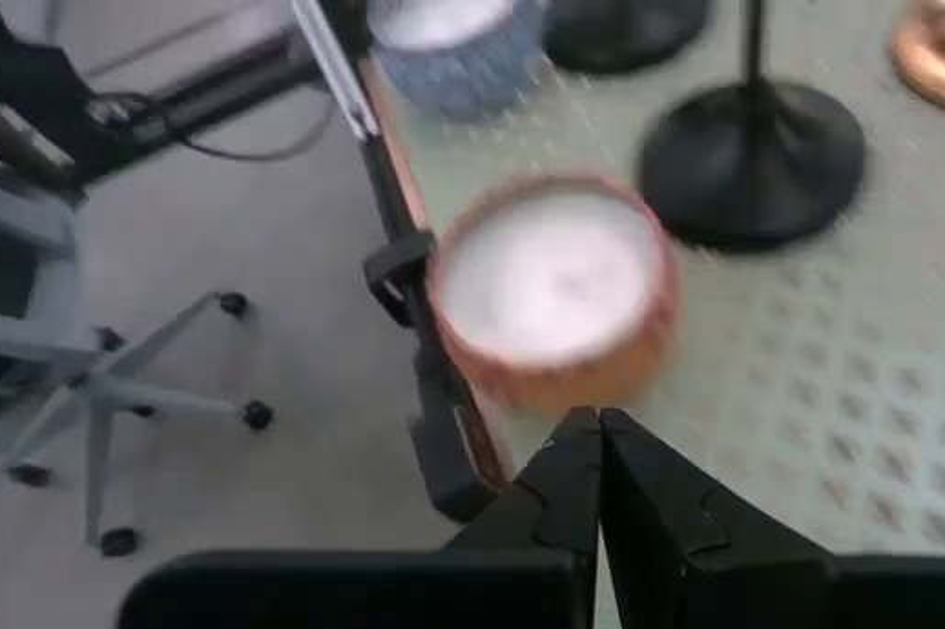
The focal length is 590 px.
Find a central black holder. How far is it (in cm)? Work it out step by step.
Position in the image: (754, 152)
Opposite edges: (695, 244), (808, 88)
Size in the image = sqrt((808 - 695)^2 + (244 - 88)^2) = 193 px
Physical size ≈ 5.9 cm
Distance = focal length * physical size / size in the image = 590 * 5.9 / 193 = 18.0 cm
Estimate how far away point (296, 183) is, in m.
1.790
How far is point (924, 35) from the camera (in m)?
0.184
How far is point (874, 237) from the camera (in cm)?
16.2
